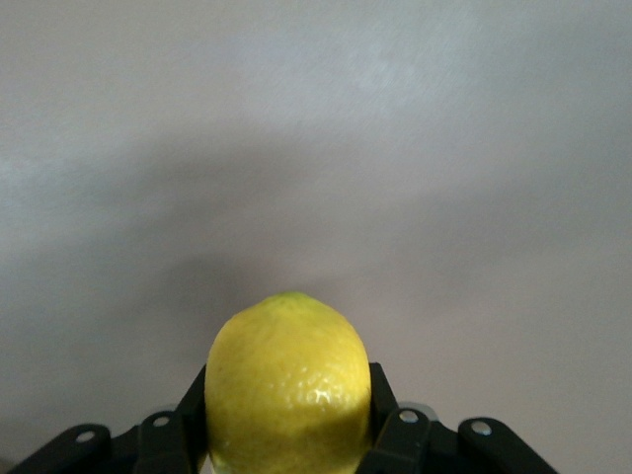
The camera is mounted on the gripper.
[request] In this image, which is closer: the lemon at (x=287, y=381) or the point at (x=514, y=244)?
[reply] The lemon at (x=287, y=381)
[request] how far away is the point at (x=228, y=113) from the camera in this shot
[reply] 22.6 centimeters
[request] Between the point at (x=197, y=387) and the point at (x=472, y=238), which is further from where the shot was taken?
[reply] The point at (x=472, y=238)
